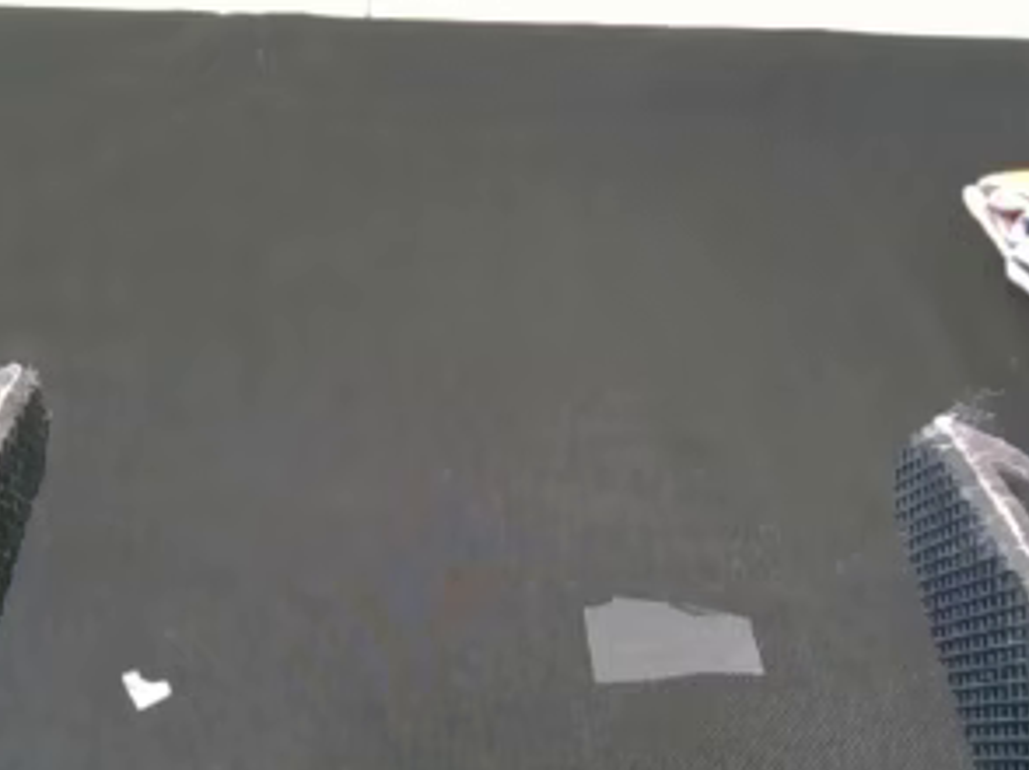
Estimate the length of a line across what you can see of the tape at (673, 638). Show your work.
True span ≈ 6.1 cm
Edges: (587, 642), (754, 633)
Span in the image = √((754 − 587)² + (642 − 633)²) = 167 px
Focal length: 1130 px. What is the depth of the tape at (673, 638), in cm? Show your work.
Distance = focal length × true span ÷ span in the image = 1130 × 6.1 ÷ 167 = 41.3 cm
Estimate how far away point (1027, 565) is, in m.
0.101
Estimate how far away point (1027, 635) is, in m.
0.099
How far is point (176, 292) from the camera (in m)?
0.519
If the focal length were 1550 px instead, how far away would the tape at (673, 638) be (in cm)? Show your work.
Distance = focal length × true span ÷ span in the image = 1550 × 6.1 ÷ 167 = 56.6 cm
